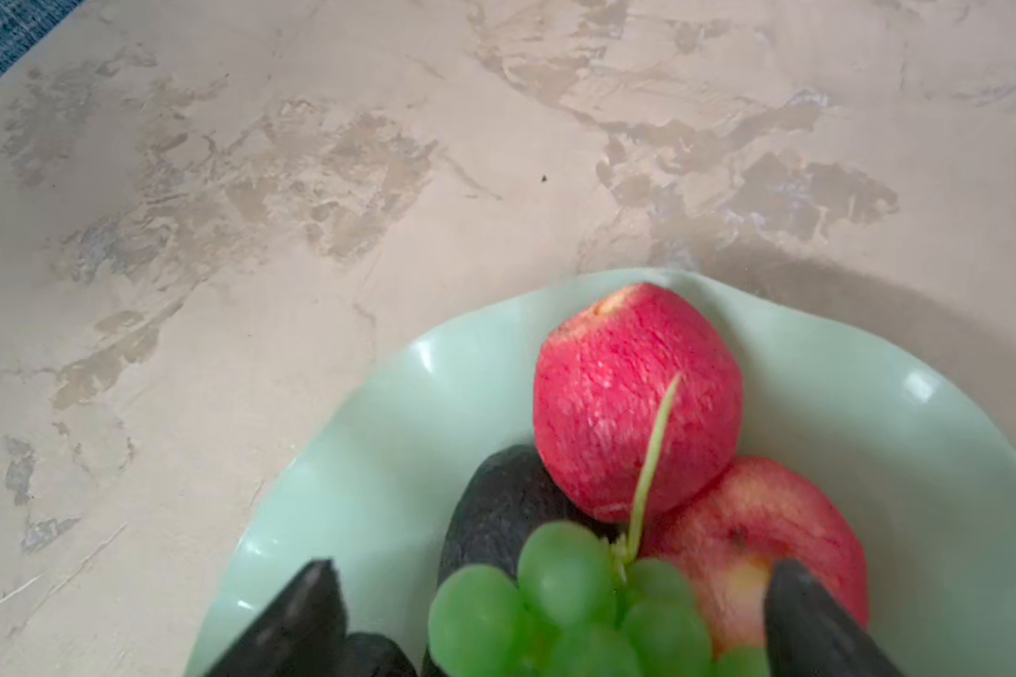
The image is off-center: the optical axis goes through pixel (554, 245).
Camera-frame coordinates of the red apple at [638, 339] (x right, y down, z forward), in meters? (0.022, 0.021, 0.157)
